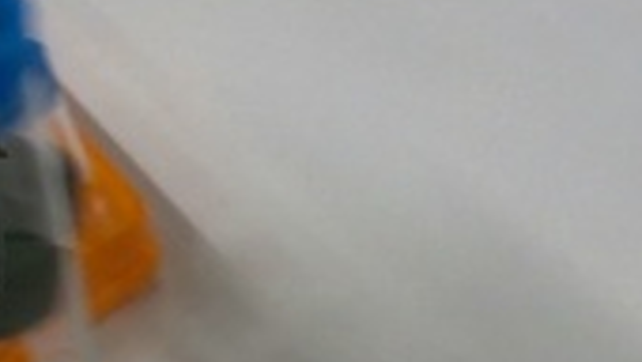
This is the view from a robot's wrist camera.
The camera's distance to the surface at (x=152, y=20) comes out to 39.9 cm.
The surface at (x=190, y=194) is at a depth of 33.6 cm.
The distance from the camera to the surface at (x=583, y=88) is 35.1 cm.
